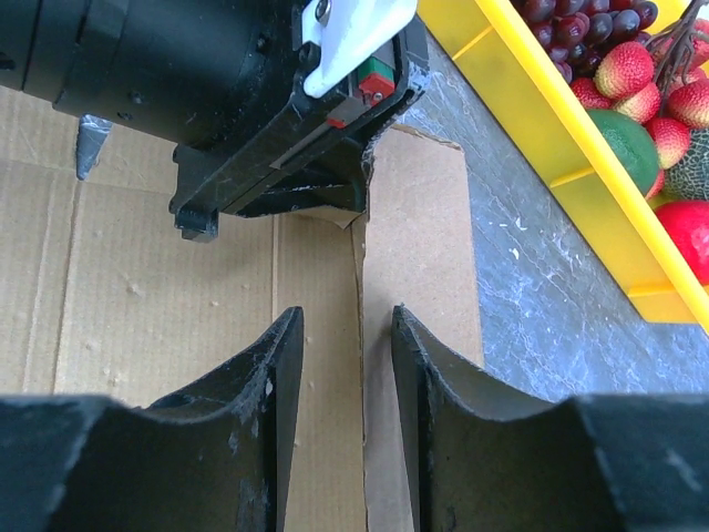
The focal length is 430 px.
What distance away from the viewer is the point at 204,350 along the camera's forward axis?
0.21 m

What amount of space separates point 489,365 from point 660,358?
0.727 ft

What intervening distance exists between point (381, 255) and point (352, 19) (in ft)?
0.28

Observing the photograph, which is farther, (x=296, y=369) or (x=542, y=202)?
(x=542, y=202)

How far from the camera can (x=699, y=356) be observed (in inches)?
17.08

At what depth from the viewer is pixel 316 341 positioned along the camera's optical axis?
0.23m

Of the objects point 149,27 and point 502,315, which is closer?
point 149,27

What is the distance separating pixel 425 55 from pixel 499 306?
0.757 feet

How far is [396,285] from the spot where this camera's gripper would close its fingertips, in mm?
23

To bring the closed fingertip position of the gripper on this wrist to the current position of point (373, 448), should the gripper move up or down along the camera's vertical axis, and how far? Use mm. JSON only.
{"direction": "down", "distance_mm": 42}

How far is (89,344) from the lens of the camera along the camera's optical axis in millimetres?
184

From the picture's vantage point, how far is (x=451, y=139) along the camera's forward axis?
1.016 feet

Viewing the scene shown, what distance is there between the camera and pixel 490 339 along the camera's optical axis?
29.8cm

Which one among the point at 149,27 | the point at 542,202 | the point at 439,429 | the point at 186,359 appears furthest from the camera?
the point at 542,202

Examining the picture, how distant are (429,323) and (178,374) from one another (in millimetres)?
119

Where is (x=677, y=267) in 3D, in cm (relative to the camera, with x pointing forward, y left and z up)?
(31.6, -24.0, -0.1)

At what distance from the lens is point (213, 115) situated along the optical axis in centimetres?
11.5

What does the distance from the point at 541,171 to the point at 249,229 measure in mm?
240

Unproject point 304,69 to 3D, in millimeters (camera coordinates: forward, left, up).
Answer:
(94, 11, 43)

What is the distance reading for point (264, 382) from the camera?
8.7 centimetres

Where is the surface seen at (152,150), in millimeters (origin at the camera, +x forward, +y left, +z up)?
(209, 97, 57)

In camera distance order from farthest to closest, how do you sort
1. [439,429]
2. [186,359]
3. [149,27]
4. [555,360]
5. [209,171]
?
[555,360], [186,359], [209,171], [149,27], [439,429]

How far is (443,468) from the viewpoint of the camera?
0.07m

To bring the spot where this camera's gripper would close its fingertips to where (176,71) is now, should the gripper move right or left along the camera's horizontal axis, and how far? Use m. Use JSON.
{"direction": "left", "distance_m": 0.040}

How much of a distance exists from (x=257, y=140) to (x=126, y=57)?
3.4 centimetres

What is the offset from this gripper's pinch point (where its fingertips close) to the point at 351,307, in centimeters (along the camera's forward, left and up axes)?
(9.9, -0.2, -0.5)

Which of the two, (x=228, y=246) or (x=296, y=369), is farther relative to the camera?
(x=228, y=246)
